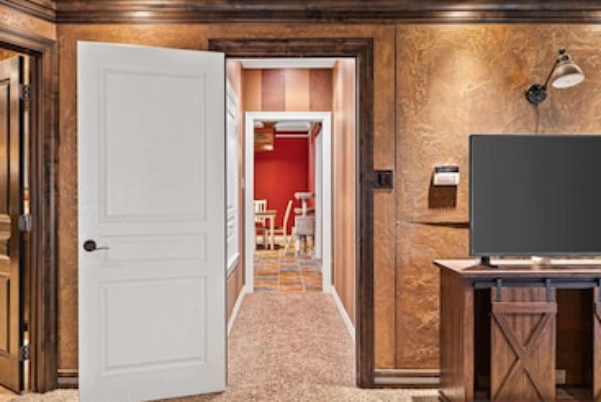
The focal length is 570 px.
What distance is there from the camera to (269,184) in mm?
13698

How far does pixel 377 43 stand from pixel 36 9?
2085 millimetres

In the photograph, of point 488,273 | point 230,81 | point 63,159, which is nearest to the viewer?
point 488,273

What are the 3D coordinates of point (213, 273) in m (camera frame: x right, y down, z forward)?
(-0.54, 0.44, 3.50)

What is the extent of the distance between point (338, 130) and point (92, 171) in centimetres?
324

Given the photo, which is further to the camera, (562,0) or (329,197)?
(329,197)

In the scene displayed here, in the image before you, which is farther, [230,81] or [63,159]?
[230,81]

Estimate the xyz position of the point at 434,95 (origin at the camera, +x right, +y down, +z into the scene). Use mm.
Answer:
(838, -658, 3576)

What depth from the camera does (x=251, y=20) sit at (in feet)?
11.7

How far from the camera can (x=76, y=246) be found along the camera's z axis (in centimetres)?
354

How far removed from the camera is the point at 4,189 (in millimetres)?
3495

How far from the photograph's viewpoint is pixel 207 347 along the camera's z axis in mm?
3456

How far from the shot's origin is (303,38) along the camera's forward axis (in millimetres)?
3563

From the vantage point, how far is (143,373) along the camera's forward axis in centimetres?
330

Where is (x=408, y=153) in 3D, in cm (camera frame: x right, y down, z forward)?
(67, -30, 358)

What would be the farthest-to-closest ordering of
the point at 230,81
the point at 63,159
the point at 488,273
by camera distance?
the point at 230,81, the point at 63,159, the point at 488,273

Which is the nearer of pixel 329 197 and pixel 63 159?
pixel 63 159

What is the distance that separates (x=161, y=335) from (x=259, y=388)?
0.71m

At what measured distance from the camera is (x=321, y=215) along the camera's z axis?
7.83 metres

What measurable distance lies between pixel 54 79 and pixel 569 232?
3.13 m

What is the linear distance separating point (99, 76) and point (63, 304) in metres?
1.44

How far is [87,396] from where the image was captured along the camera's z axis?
3175 mm

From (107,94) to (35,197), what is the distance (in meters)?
0.82
